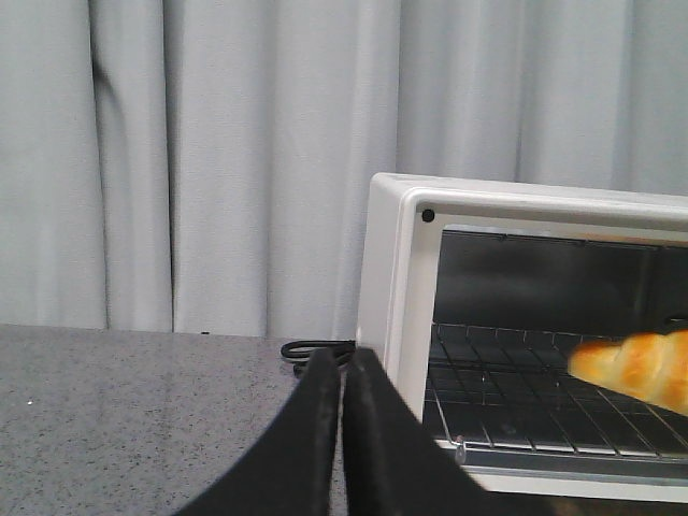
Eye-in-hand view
Distance of pixel (244,229) from camera < 100 cm?
Yes.
Work out whether pixel (285,287) or pixel (556,495) is the more distant one.
Pixel (285,287) lies farther out.
Less than 20 cm from the camera: is that where pixel (145,113) is?
No.
